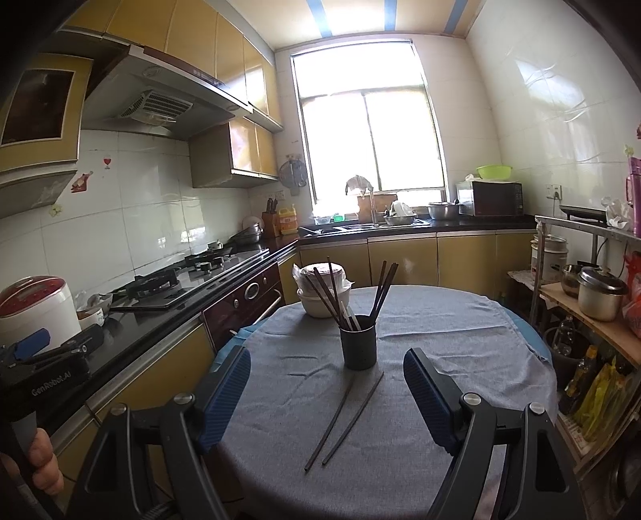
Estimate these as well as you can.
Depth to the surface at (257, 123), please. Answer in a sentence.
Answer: The depth is 4.9ft.
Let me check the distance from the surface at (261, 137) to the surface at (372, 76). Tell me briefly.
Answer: About 3.7ft apart.
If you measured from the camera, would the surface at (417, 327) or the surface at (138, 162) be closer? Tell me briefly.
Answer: Looks like the surface at (417, 327).
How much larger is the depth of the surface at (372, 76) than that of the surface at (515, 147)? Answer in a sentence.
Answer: The surface at (372, 76) is 1.0ft farther back.
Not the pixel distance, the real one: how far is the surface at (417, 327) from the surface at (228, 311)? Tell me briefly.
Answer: Looks like 1.9ft.
